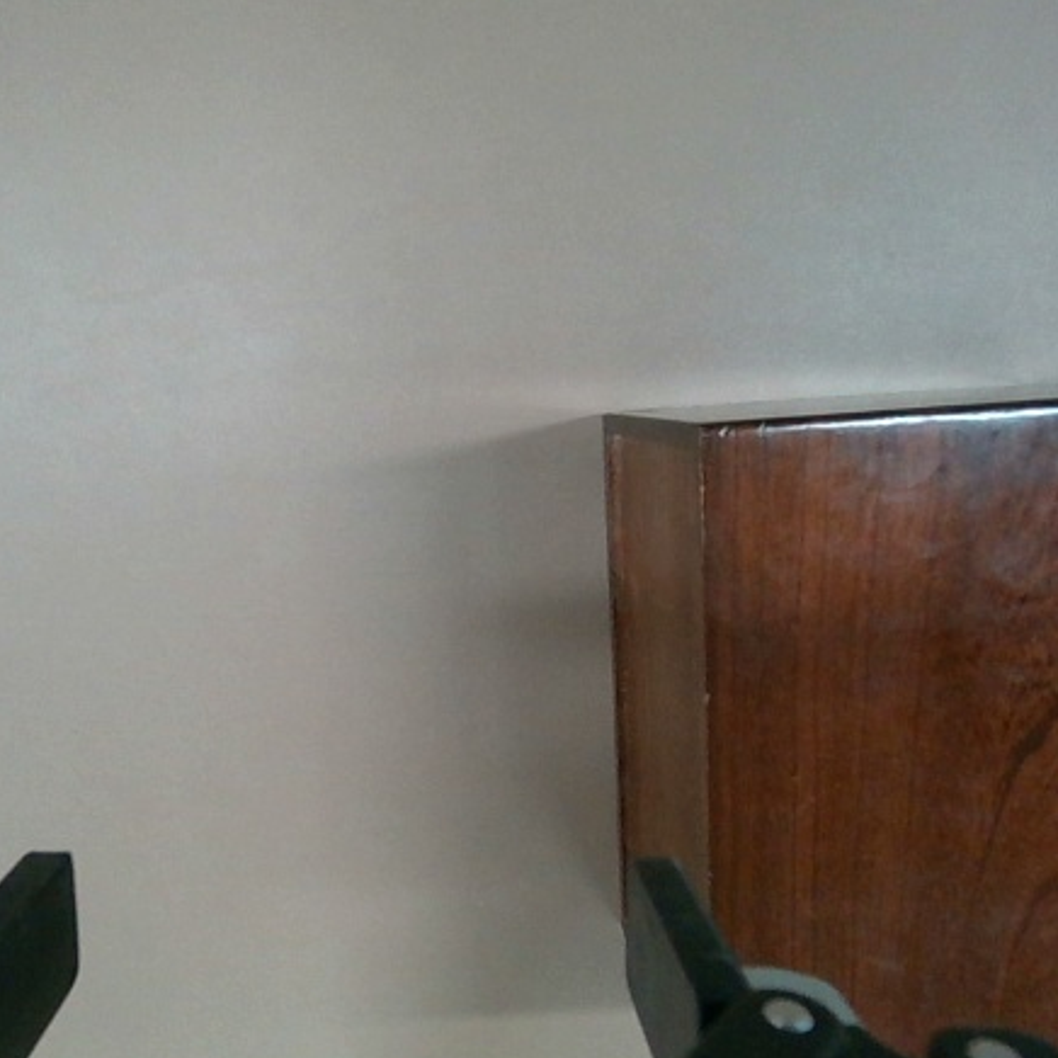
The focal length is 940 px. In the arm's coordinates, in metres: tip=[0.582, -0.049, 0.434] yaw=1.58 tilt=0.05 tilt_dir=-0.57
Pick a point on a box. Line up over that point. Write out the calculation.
Box: pixel (937, 760)
Going straight down, the gripper lands at: (411, 563)
Error right in the picture ≈ 0.225 m
Error up in the picture ≈ -0.059 m
Picture right, in the arm's axes = (cos(yaw), sin(yaw)) = (cos(1.58), sin(1.58)) = (-0.009, 1.000)
Picture up, in the arm's axes = (-sin(yaw), cos(yaw)) = (-1.000, -0.009)
Move = error right · picture right + error up · picture up = 0.225 · (-0.009, 1.000) + (-0.059) · (-1.000, -0.009) = (0.057, 0.226) m
New position = tip + move = (0.582, -0.049) + (0.057, 0.226) = (0.639, 0.177) m
Distance to move = √(0.057² + 0.226²) = 0.233 m
Lined up to begin with (within 0.02 m)? 0.233 ≥ 0.02, so no
